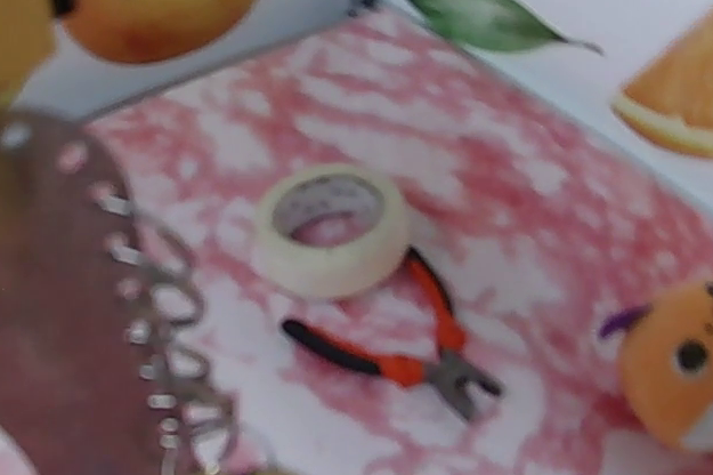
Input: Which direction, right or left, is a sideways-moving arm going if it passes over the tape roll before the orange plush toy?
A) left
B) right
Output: B
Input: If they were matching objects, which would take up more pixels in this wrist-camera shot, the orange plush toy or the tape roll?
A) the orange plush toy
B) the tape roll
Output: A
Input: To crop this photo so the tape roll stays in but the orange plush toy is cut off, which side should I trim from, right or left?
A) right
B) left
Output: A
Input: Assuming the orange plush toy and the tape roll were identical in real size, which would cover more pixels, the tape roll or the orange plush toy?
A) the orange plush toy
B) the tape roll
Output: A
